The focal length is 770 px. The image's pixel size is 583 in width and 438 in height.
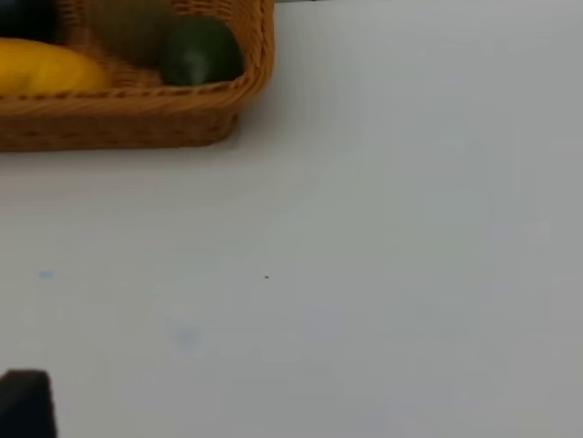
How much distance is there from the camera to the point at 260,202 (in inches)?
18.87

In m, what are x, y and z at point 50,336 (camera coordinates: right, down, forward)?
(-0.128, 0.063, 0.418)

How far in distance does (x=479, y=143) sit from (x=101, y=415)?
0.946 ft

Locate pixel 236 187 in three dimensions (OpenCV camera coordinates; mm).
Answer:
(-35, -20, 490)

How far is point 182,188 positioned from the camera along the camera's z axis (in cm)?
49.1

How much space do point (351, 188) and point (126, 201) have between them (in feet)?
0.462

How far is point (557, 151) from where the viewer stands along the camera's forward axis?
0.499 m

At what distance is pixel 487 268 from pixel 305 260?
0.336 feet

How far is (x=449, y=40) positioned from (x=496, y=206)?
17.6 cm

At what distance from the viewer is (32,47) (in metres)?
0.507

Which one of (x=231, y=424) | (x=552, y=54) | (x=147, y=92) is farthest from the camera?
(x=552, y=54)

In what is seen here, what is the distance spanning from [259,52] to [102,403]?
0.751 ft

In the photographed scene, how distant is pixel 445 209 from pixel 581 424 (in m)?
0.149

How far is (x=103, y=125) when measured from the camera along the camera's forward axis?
486 mm

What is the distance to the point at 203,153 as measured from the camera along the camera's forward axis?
51.3cm

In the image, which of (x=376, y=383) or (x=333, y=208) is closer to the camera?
(x=376, y=383)

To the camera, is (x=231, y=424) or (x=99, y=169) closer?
(x=231, y=424)

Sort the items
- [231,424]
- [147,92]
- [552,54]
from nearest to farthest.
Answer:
[231,424] < [147,92] < [552,54]

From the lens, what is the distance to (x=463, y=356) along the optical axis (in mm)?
397

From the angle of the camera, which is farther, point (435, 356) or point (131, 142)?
point (131, 142)

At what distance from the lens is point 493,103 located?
21.06 inches

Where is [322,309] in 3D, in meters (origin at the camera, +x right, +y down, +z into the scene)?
(0.017, 0.049, 0.421)

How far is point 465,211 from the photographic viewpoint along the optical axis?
46.6cm
